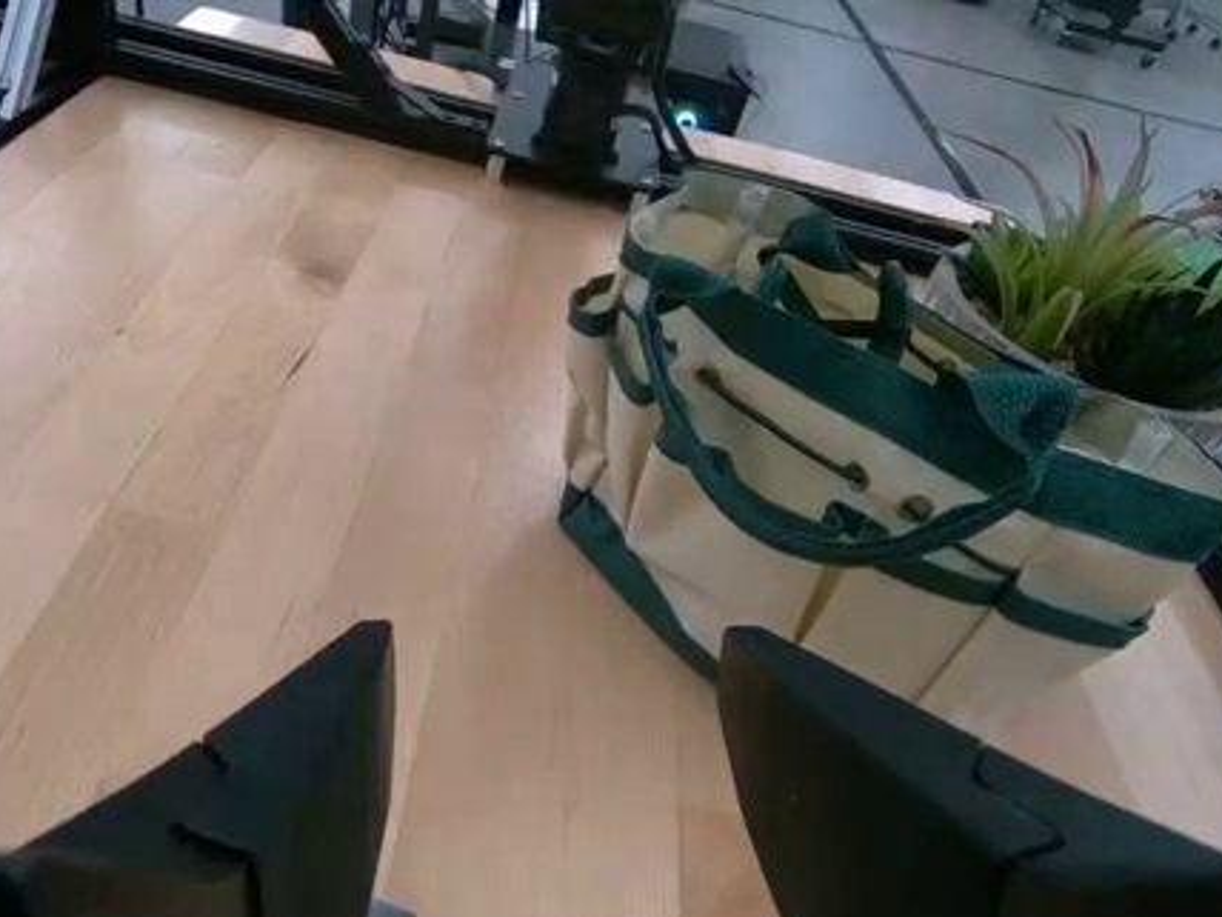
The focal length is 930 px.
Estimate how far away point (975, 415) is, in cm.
24.3
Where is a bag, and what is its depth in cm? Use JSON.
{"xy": [849, 487], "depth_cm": 27.7}
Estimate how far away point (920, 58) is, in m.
3.94
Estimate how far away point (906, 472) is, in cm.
26.1
